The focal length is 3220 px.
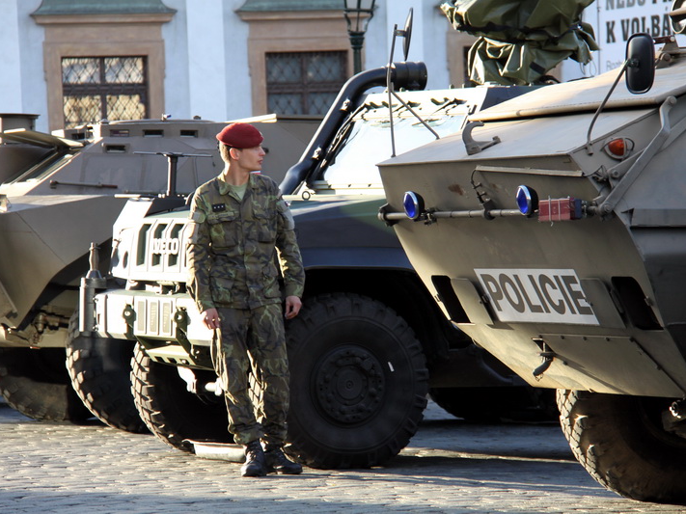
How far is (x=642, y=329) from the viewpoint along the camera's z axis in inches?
459

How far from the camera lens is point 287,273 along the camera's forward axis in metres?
15.4

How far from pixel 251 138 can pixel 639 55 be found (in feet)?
15.3

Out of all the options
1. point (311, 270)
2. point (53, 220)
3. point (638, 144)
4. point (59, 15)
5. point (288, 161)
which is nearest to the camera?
point (638, 144)

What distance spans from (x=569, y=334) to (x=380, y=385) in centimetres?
389

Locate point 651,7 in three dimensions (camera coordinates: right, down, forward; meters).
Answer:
(2.66, -2.15, 27.68)

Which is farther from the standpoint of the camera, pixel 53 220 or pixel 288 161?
pixel 288 161

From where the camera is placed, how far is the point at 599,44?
2715 centimetres

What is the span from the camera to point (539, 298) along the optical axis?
12342 millimetres

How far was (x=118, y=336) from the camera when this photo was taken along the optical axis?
56.2ft

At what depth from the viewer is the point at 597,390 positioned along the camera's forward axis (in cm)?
1277

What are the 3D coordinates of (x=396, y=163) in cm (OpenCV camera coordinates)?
(22, -38, 1319)

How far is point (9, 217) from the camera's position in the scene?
21.0 metres

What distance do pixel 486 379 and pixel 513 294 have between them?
168 inches

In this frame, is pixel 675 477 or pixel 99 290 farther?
pixel 99 290

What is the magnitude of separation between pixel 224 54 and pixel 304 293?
36339 millimetres

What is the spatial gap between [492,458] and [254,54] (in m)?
35.6

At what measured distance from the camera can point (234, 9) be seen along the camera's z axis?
52.6m

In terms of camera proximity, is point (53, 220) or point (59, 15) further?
point (59, 15)

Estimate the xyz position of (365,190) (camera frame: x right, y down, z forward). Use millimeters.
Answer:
(123, -368, 17812)

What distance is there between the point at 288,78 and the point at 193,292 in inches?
1542

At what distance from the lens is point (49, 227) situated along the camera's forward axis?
68.7ft

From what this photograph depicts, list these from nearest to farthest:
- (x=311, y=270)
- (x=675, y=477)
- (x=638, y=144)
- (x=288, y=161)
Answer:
1. (x=638, y=144)
2. (x=675, y=477)
3. (x=311, y=270)
4. (x=288, y=161)
